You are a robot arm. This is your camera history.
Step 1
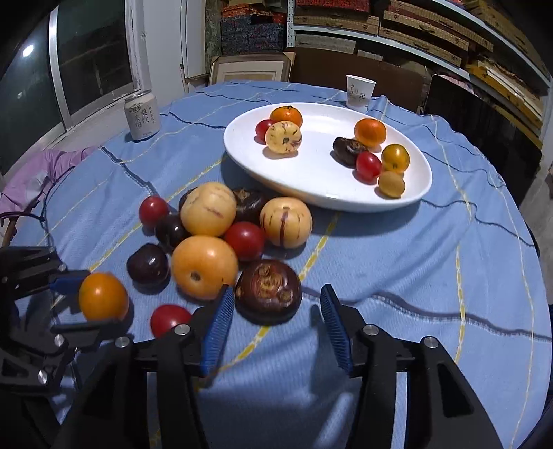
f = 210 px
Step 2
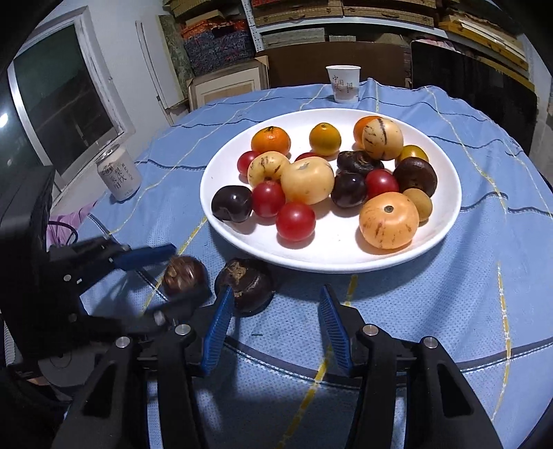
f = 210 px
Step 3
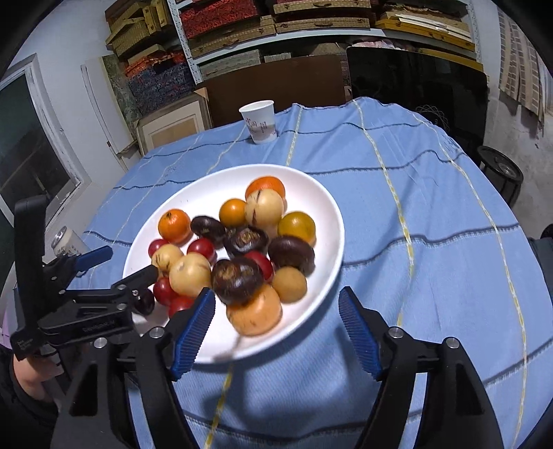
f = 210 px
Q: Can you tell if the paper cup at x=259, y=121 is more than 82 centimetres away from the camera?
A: no
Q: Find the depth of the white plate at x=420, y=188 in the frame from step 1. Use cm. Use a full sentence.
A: In camera coordinates, the white plate at x=420, y=188 in the frame from step 1 has a depth of 18.0 centimetres.
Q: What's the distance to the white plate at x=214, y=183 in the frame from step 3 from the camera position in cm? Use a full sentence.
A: The camera is separated from the white plate at x=214, y=183 in the frame from step 3 by 29.7 centimetres.
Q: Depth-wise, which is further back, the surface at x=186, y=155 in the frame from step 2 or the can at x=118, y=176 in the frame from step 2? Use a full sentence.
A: Ranking the surface at x=186, y=155 in the frame from step 2 and the can at x=118, y=176 in the frame from step 2 by depth, the farther comes out as the surface at x=186, y=155 in the frame from step 2.
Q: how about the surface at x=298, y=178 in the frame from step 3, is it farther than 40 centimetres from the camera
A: no
